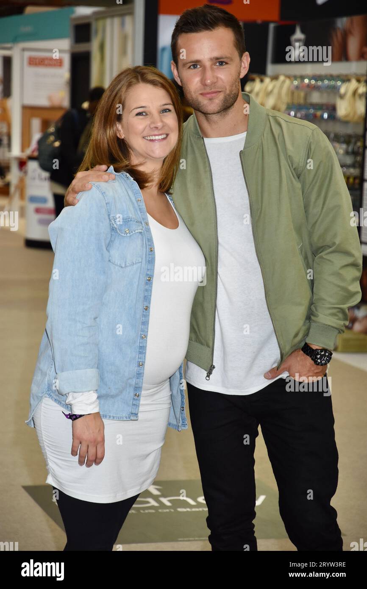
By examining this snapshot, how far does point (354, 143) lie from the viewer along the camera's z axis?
21.5 ft

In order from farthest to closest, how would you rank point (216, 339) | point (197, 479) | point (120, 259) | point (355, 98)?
point (355, 98), point (197, 479), point (216, 339), point (120, 259)

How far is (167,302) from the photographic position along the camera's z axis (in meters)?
2.06

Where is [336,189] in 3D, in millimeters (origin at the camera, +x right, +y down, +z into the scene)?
(445, -306, 2287)

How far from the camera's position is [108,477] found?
204cm

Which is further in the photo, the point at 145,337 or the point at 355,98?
the point at 355,98

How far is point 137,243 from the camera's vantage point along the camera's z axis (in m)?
2.01

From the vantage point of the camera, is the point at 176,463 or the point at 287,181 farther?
the point at 176,463

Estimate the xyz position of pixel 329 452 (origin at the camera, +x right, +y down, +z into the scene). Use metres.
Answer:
(0.44, 0.47, 2.35)

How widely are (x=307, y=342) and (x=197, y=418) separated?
0.41m

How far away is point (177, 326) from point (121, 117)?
1.91 ft

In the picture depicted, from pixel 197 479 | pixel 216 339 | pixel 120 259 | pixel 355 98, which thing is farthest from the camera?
pixel 355 98

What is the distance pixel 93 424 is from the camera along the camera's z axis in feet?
6.48

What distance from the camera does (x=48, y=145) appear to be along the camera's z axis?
29.2 ft

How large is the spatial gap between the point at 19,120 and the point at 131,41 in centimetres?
1009

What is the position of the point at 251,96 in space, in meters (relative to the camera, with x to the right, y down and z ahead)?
(0.21, -0.61, 2.42)

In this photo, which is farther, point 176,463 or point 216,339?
point 176,463

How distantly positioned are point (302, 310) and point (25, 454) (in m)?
2.38

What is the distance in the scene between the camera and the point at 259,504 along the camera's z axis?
3703 millimetres

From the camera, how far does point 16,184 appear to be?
17.7 m

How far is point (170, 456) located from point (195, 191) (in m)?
2.23

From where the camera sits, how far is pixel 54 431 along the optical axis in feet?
6.68

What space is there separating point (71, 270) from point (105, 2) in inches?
277
